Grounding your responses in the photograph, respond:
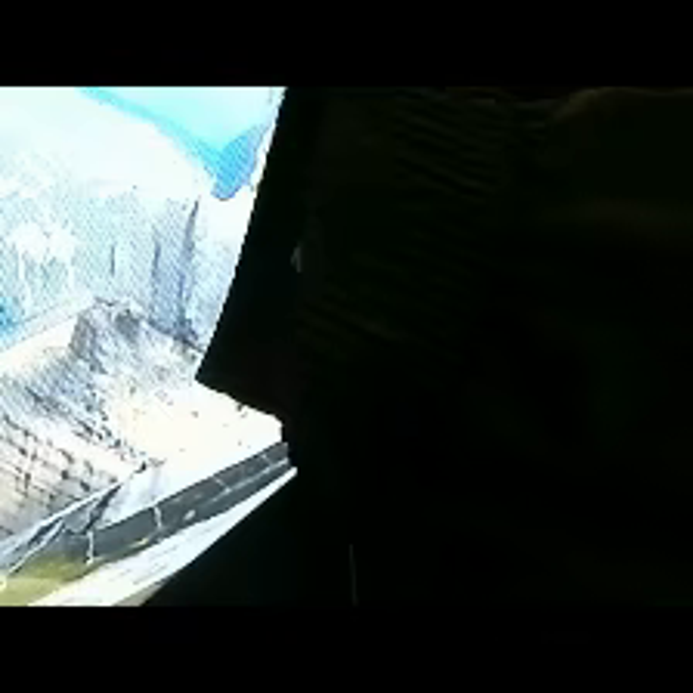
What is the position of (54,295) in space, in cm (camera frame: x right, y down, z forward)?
(-10.8, -2.6, 29.7)

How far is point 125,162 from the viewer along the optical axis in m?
0.294

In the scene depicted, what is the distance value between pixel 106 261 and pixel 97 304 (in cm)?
1.8

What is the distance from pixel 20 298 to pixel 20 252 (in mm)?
18

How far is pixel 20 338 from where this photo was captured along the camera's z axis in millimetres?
299

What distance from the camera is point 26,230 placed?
294 mm

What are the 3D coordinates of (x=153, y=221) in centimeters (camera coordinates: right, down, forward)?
(-6.8, -5.5, 29.7)

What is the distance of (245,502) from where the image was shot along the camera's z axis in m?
0.311

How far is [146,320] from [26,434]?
68 millimetres

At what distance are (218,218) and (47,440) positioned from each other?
0.114 metres

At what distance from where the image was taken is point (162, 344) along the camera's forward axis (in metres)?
0.302

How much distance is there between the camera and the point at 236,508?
311mm

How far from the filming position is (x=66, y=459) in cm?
30.5

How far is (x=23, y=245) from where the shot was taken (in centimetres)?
29.4

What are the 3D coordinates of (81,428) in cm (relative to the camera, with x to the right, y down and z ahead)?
(-9.9, 2.8, 30.4)

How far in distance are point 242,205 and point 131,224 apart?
0.147 ft

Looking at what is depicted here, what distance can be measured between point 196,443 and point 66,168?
121 mm

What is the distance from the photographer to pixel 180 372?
304 millimetres
